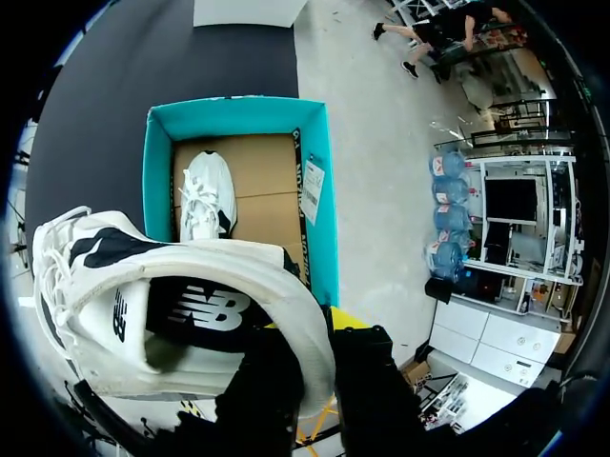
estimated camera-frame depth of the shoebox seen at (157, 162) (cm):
22.2
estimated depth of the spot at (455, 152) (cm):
166.0
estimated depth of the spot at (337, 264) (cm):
32.5
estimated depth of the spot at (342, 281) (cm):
147.7
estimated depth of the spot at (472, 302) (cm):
181.8
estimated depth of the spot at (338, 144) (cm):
133.7
